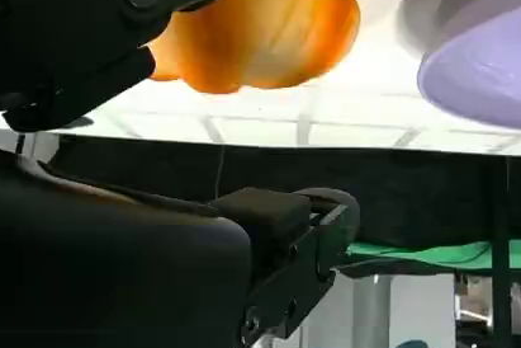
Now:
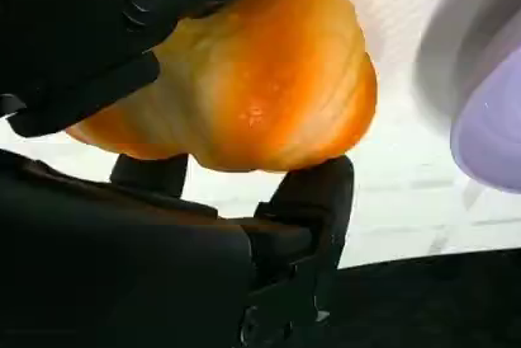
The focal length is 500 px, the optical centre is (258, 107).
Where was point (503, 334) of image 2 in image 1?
[447, 216]
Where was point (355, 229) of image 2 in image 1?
[330, 119]
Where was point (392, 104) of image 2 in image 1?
[376, 32]
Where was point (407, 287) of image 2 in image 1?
[372, 166]
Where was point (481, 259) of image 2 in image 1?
[443, 151]
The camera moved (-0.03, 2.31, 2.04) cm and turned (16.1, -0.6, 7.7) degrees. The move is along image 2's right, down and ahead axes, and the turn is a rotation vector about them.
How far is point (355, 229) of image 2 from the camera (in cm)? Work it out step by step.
In image 1: (330, 119)
Lens distortion: small
Without the rotation = (330, 119) rotated by (-16.1, 0.6, -7.7) degrees = (350, 253)
Disparity in y = 253 - 229 = 24 px
Pixels from centre = 253 - 107 = 146 px
Depth = (focal length * move down - pixels from centre * move ahead) / disparity = (500 * 2.31 - 146 * 2.04) / 24 = (1155 - 297.84) / 24 = 857.16 / 24 = 35.7 cm
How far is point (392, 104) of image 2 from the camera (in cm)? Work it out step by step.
In image 1: (376, 32)
Lens distortion: small
Without the rotation = (376, 32) rotated by (-16.1, 0.6, -7.7) degrees = (379, 158)
Disparity in y = 158 - 104 = 54 px
Pixels from centre = 158 - 107 = 51 px
Depth = (focal length * move down - pixels from centre * move ahead) / disparity = (500 * 2.31 - 51 * 2.04) / 54 = (1155 - 104.04) / 54 = 1050.96 / 54 = 19.5 cm
